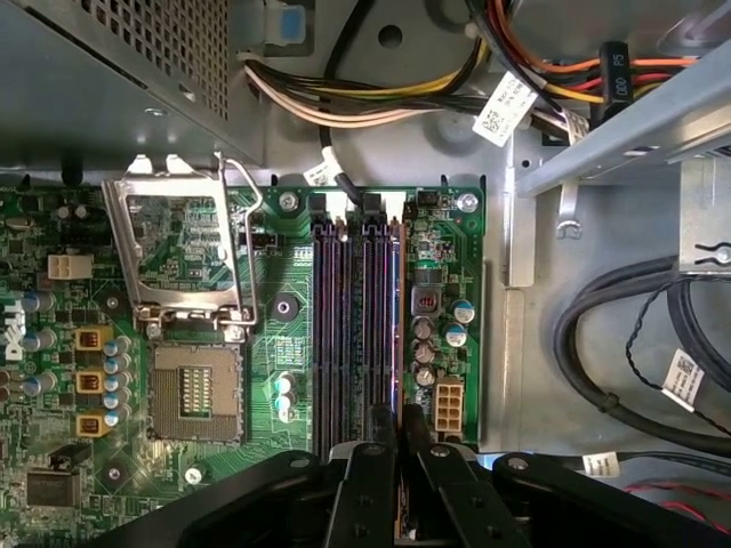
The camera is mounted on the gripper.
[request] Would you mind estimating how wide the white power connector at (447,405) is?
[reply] 1.1 centimetres
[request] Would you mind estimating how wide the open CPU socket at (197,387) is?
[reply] 3.9 centimetres
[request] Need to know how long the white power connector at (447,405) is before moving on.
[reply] 2.2 centimetres
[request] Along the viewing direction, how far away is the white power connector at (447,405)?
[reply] 17.2 centimetres
